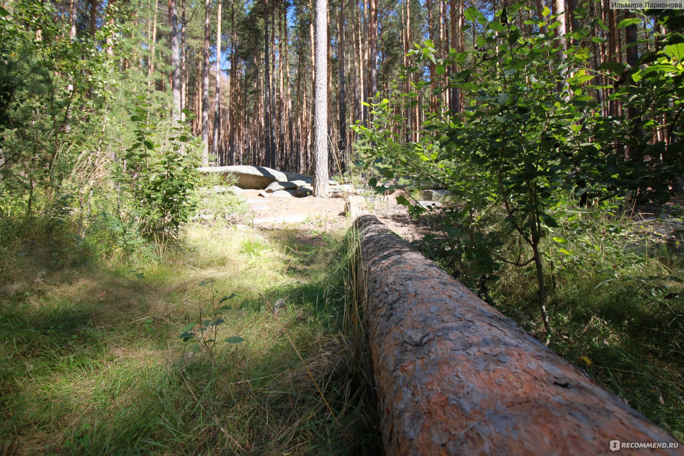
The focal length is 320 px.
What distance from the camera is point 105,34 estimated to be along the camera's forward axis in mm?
3891

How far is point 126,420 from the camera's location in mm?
1359

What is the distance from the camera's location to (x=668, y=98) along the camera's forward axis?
57.4 inches

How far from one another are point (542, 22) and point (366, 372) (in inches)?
76.2

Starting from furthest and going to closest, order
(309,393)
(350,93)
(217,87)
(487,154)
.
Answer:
(350,93) → (217,87) → (487,154) → (309,393)

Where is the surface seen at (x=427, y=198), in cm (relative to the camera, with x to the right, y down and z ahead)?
(234, -80, 866)

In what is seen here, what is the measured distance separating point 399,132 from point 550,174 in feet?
6.05

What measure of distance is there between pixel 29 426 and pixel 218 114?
19300mm

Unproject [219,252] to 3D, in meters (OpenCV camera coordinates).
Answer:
(-1.57, 0.31, 4.04)

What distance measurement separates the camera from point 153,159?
13.7 feet

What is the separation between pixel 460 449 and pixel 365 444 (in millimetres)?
685

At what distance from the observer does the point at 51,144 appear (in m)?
3.37

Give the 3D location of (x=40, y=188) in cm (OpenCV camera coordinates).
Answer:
(-329, -43, 344)

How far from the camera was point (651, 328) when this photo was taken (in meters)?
1.83

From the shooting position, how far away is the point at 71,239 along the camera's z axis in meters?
3.15

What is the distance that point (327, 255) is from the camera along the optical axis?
14.2ft

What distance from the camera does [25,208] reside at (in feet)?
10.7

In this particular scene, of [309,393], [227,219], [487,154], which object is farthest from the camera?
[227,219]

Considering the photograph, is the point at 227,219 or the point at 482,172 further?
the point at 227,219

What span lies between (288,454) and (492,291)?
210 cm

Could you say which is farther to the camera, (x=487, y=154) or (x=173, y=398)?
(x=487, y=154)

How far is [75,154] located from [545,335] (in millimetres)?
5101
